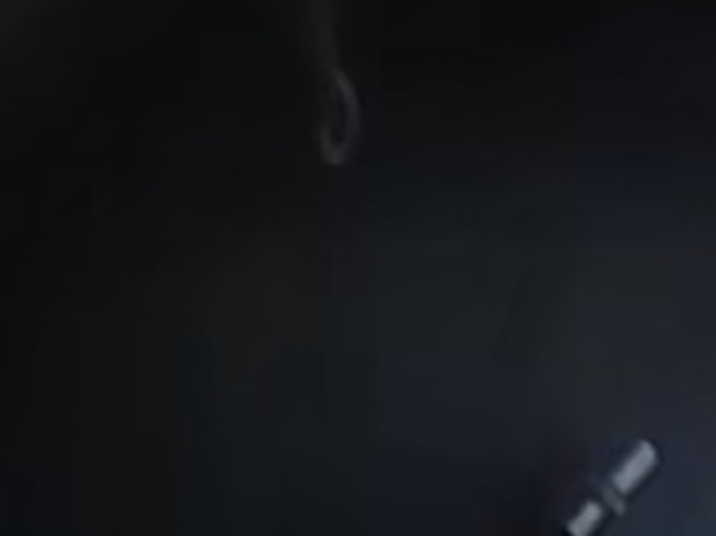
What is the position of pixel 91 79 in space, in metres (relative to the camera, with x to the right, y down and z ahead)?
(-0.086, -0.061, 0.615)

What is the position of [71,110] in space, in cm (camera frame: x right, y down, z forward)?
(-9.3, -5.1, 61.6)

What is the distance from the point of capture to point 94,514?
613 millimetres

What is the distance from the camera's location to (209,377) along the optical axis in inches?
24.21

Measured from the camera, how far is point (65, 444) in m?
0.614

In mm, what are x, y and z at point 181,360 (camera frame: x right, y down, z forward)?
(-57, 30, 616)

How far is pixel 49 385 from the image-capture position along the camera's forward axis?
61.6 centimetres

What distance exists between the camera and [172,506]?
0.613 meters

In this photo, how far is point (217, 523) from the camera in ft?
2.002

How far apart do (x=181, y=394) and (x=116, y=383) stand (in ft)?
0.070

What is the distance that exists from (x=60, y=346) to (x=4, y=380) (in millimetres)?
21

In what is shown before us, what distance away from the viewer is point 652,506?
2.004 ft

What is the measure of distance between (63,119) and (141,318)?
6.9cm

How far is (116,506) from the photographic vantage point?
614mm

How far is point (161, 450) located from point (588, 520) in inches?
5.34

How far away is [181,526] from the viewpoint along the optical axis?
2.006 feet
